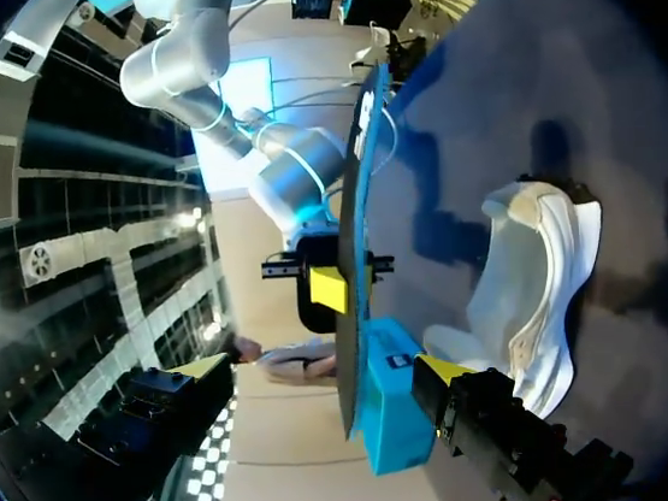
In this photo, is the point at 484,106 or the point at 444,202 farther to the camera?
the point at 444,202

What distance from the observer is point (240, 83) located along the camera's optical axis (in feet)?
4.595

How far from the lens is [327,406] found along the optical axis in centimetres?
213.8

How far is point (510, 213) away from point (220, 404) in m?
0.205

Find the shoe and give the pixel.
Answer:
(536, 294)

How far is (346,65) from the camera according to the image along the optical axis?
1867mm

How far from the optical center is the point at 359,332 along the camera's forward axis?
12.3 centimetres

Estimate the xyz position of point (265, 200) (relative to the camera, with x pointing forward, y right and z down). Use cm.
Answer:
(37.3, -10.4, -7.7)

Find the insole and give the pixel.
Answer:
(355, 234)

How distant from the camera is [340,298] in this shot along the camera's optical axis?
6.37 inches

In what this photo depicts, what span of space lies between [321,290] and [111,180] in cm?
552.1

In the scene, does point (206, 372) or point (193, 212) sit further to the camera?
point (193, 212)

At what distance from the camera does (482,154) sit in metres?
0.310

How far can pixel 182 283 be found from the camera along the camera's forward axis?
585.0cm

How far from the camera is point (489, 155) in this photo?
0.294m

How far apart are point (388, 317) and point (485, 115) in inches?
25.45

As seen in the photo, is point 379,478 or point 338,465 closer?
point 379,478

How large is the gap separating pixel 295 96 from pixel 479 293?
221.1cm

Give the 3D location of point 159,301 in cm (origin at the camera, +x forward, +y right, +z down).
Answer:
(493.6, -413.6, 117.6)
